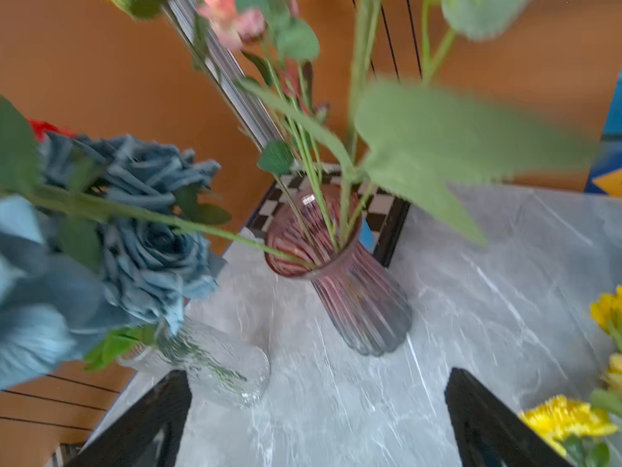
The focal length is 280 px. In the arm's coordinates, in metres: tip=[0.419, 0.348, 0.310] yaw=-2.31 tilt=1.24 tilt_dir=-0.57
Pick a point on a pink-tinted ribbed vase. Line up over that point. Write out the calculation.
Pink-tinted ribbed vase: at (369, 310)
Where the gripper would land: (443, 465)
Error right in the image ≈ -0.032 m
Error up in the image ≈ 0.121 m
Image right, in the arm's axes = (cos(yaw), sin(yaw)) = (cos(-2.31), sin(-2.31)) = (-0.674, -0.739)
Image up, in the arm's axes = (-sin(yaw), cos(yaw)) = (0.739, -0.674)
Move = error right · image right + error up · image up = -0.032 · (-0.674, -0.739) + 0.121 · (0.739, -0.674) = (0.111, -0.058) m
New position = tip + move = (0.419, 0.348) + (0.111, -0.058) = (0.530, 0.290) m
Length of the move = √(0.111² + (-0.058)²) = 0.125 m
Lined up before moving (within 0.02 m)? 0.125 ≥ 0.02, so no
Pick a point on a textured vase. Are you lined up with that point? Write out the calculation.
Textured vase: at (226, 367)
Where the gripper would land: (443, 465)
Error right in the image ≈ -0.234 m
Error up in the image ≈ 0.093 m
Image right, in the arm's axes = (cos(yaw), sin(yaw)) = (cos(-2.31), sin(-2.31)) = (-0.674, -0.739)
Image up, in the arm's axes = (-sin(yaw), cos(yaw)) = (0.739, -0.674)
Move = error right · image right + error up · image up = -0.234 · (-0.674, -0.739) + 0.093 · (0.739, -0.674) = (0.226, 0.110) m
New position = tip + move = (0.419, 0.348) + (0.226, 0.110) = (0.645, 0.458) m
Length of the move = √(0.226² + 0.110²) = 0.251 m
Lined up (within 0.02 m)? 0.251 ≥ 0.02, so no
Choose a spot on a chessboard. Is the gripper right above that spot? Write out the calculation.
Chessboard: at (386, 230)
Where the gripper would land: (443, 465)
Error right in the image ≈ -0.005 m
Error up in the image ≈ 0.266 m
Image right, in the arm's axes = (cos(yaw), sin(yaw)) = (cos(-2.31), sin(-2.31)) = (-0.674, -0.739)
Image up, in the arm's axes = (-sin(yaw), cos(yaw)) = (0.739, -0.674)
Move = error right · image right + error up · image up = -0.005 · (-0.674, -0.739) + 0.266 · (0.739, -0.674) = (0.200, -0.176) m
New position = tip + move = (0.419, 0.348) + (0.200, -0.176) = (0.619, 0.172) m
Length of the move = √(0.200² + (-0.176)²) = 0.266 m
Lined up (within 0.02 m)? 0.266 ≥ 0.02, so no
